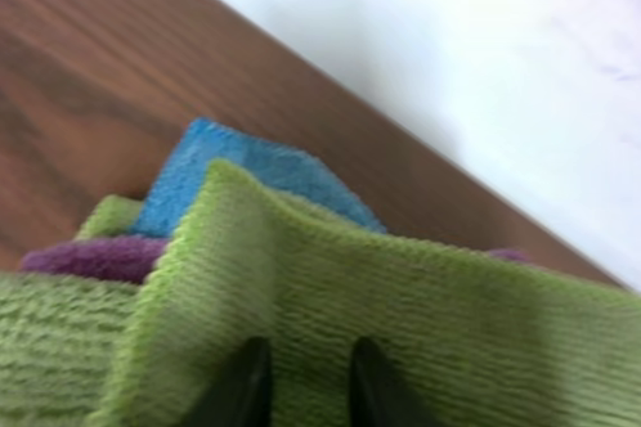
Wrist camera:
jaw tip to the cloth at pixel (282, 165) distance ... 6.5 cm
